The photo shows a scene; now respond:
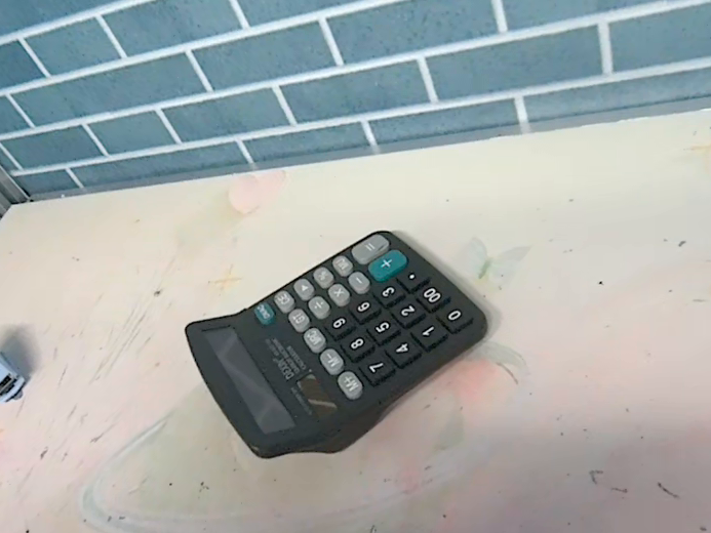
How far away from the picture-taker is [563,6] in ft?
1.55

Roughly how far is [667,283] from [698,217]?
47 millimetres

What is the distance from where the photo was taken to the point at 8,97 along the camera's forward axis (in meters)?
0.68

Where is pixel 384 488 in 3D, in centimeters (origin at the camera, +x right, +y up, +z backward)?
(1.5, -10.6, -33.8)

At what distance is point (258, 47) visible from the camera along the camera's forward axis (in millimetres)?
571

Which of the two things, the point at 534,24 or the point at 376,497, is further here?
the point at 534,24

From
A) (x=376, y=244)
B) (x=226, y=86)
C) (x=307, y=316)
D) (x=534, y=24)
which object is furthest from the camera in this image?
(x=226, y=86)

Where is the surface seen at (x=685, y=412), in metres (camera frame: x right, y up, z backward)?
(0.151, -0.063, -0.308)

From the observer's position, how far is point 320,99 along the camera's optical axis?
0.59m

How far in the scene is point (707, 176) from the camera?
401 mm

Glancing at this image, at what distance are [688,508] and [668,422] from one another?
0.133ft

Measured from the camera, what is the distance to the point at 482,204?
0.46 metres

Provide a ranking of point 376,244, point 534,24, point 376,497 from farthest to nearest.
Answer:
point 534,24
point 376,244
point 376,497

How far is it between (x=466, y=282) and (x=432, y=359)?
0.07 m

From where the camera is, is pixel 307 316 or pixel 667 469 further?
pixel 307 316

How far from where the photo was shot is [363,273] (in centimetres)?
42.2

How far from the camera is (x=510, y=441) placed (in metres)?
0.33

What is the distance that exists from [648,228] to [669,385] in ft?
0.33

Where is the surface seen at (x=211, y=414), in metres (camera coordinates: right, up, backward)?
(-0.087, -0.087, -0.417)

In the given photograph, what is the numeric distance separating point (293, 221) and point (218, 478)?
0.658 ft

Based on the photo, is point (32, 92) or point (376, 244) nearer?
point (376, 244)

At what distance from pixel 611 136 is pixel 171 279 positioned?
32.5 cm

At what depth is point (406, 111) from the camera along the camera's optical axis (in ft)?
1.87
